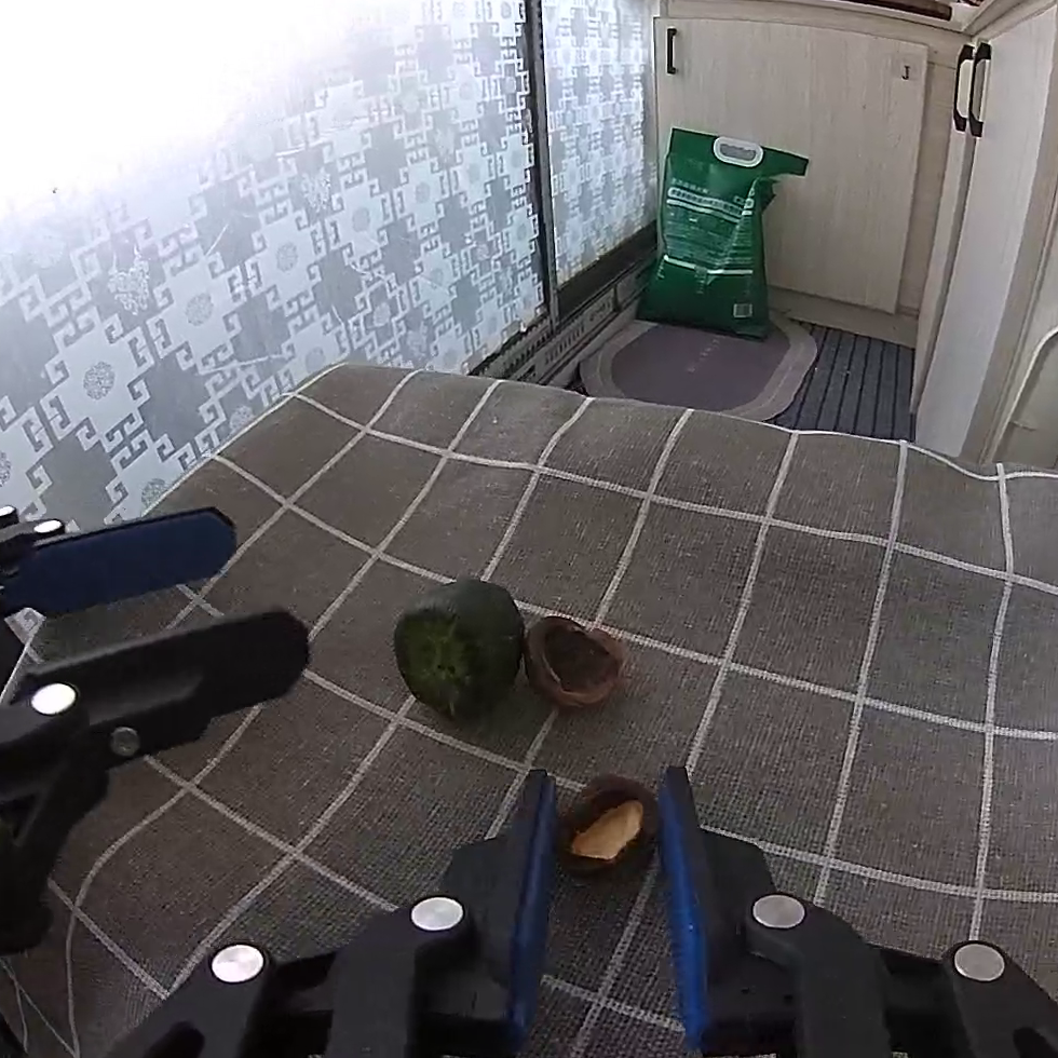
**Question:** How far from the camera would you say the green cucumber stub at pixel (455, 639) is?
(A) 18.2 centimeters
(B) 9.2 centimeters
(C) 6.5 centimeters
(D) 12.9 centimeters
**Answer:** (D)

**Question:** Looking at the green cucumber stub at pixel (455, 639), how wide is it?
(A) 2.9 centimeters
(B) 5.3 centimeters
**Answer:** (A)

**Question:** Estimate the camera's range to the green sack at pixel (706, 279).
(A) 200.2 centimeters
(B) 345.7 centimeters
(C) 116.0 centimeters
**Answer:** (C)

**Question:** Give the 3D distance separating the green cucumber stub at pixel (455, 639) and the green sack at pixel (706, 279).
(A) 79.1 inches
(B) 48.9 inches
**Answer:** (B)

